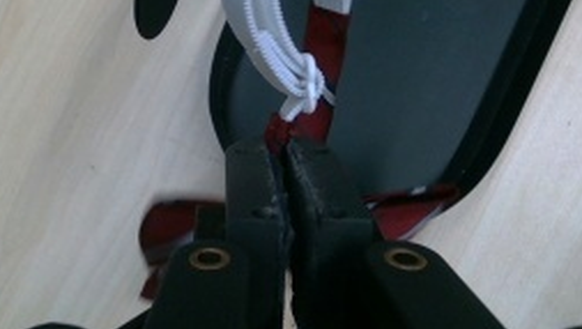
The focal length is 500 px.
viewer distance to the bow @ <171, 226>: 27.9 centimetres
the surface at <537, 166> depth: 28.3 centimetres
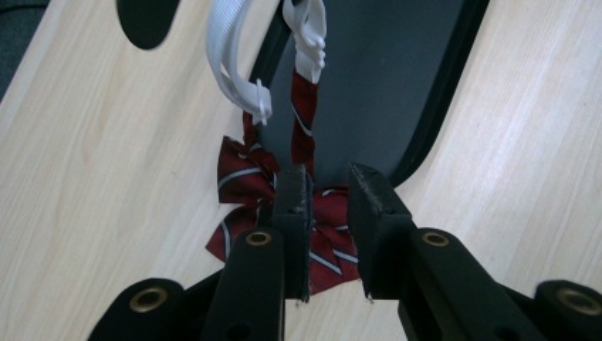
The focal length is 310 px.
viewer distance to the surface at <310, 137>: 17.5 centimetres
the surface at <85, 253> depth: 28.6 centimetres
